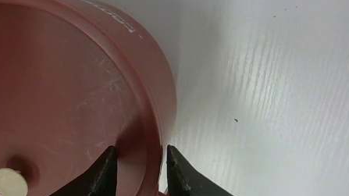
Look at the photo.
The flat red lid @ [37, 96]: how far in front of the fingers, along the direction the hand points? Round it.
1 inch
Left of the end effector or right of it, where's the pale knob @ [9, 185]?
left
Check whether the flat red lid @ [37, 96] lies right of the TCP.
no
